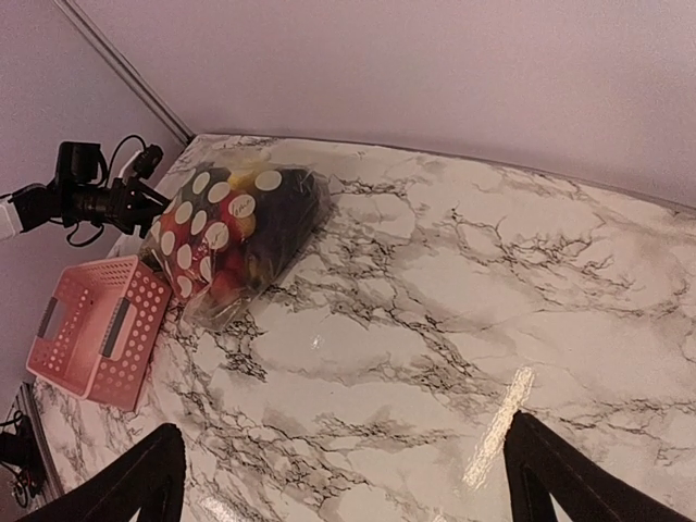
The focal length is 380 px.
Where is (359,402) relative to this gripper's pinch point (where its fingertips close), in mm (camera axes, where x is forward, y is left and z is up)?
(222, -17, -76)

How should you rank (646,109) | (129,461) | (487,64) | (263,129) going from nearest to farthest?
(129,461) → (646,109) → (487,64) → (263,129)

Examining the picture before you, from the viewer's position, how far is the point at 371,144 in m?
0.50

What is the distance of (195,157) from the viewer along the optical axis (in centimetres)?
72.8

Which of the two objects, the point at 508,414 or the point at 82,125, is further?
the point at 82,125

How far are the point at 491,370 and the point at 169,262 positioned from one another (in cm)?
36.8

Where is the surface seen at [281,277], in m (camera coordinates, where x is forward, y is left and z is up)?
(0.435, 0.068, -0.023)

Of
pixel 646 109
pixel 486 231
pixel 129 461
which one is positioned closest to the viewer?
pixel 129 461

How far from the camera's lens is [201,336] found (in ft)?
1.45

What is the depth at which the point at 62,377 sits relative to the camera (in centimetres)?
54.3

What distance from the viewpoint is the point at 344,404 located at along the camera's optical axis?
0.32 meters

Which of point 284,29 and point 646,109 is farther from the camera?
point 284,29

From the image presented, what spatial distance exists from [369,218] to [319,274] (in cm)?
8.6

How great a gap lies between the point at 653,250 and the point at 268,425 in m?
0.40

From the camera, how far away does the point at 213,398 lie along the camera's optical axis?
386 millimetres

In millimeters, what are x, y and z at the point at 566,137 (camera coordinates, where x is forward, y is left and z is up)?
(311, -224, 119)

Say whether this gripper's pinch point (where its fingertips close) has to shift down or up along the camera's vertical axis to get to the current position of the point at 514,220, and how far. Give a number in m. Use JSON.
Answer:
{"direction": "up", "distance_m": 0.089}

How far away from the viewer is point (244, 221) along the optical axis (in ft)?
1.25

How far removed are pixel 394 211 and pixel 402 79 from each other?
0.15 meters

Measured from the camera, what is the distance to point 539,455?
0.08 meters

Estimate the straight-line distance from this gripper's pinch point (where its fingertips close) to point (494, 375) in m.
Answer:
0.23

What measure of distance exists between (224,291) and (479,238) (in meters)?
0.27

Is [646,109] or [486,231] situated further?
[486,231]

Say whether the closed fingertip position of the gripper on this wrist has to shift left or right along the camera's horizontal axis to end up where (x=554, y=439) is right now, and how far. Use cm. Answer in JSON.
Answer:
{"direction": "right", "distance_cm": 5.1}

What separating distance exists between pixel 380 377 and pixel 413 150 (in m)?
0.29

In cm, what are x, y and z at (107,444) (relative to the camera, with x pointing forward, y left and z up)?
(42.0, 33.3, -26.6)

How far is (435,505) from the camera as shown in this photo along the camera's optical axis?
241mm
